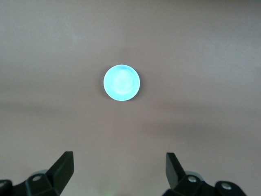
### 30 inches forward along the gripper axis — would that still leave it short of the blue bowl seen at (121,82)? Write 1 for yes and 0 for no.
0

### From the gripper's perspective, how far above or below its aim is the blue bowl seen at (121,82) (inches)? Just the number. Use signs: + is down.
-2.7

